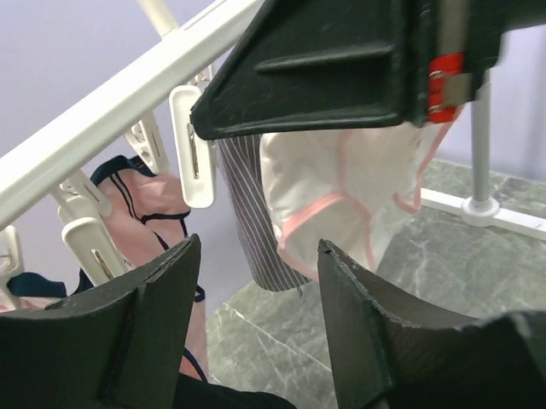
Query: If the white clip at pixel column 196, row 153 is pushed straight away from the underwear at pixel column 308, row 176, which way does the white clip at pixel column 196, row 153 slide in the image, left or right?
Result: left
Query: With one ping from a sonar on the camera, would it pick up the echo off the underwear at pixel column 308, row 176 before the one off the white clip at pixel column 196, row 153?
Result: no
Query: If a laser pointer held at the underwear at pixel column 308, row 176 put its dot on the white clip at pixel column 196, row 153, in which direction across the image was it shining, right or left?
Result: left
